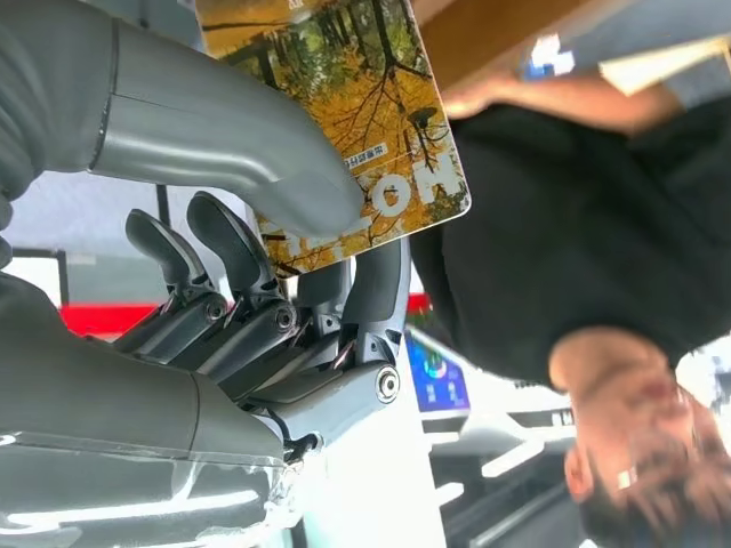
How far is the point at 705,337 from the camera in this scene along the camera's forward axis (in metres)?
0.60

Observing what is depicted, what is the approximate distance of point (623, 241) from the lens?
61.6cm

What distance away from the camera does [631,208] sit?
24.15 inches

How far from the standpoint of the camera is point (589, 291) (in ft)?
2.06

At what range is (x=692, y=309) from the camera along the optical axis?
601 millimetres

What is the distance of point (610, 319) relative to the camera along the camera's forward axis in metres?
0.62

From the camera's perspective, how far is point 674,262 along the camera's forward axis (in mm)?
600
